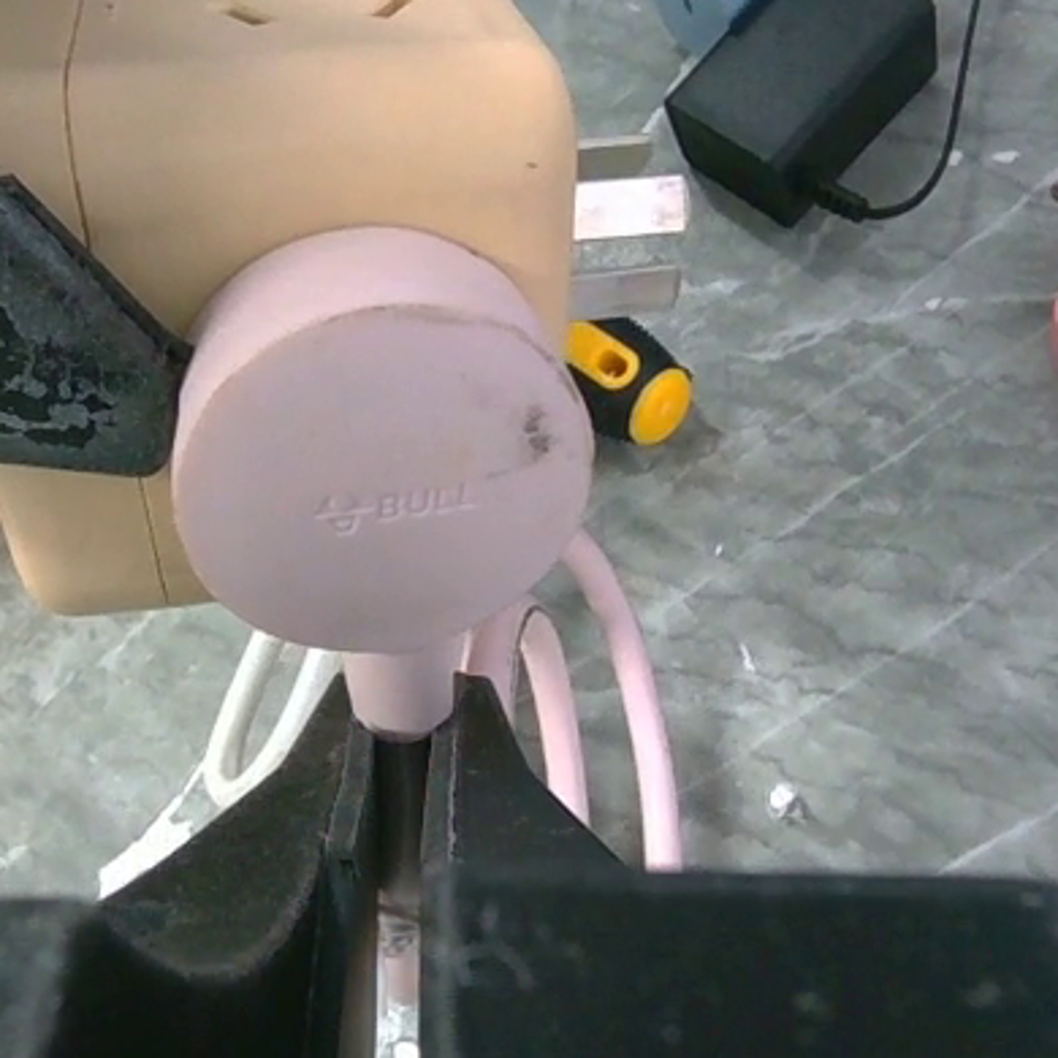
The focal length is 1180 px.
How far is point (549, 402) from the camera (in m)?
0.097
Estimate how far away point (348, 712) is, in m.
0.126
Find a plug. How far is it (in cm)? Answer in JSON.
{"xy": [820, 63], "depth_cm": 24.7}
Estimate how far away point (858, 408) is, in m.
0.250
